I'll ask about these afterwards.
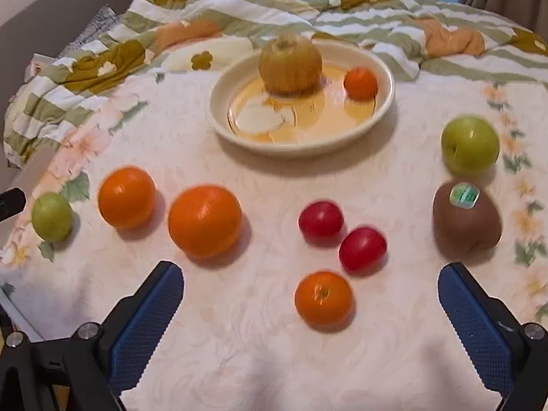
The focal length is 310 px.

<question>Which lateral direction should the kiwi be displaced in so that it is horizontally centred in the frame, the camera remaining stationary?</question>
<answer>Left.</answer>
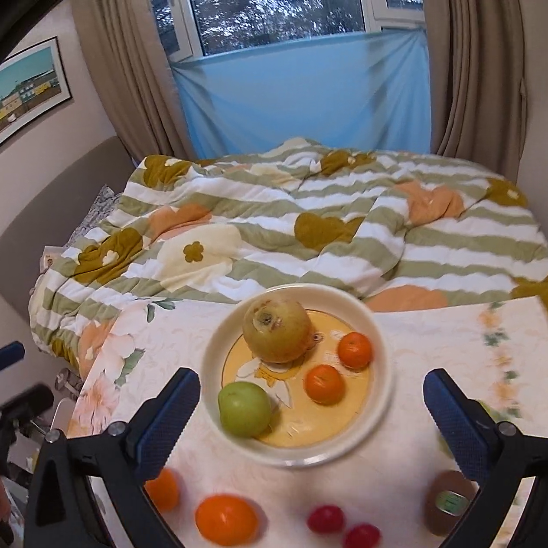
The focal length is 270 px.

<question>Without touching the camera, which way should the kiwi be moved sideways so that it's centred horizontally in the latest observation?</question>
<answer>Left.</answer>
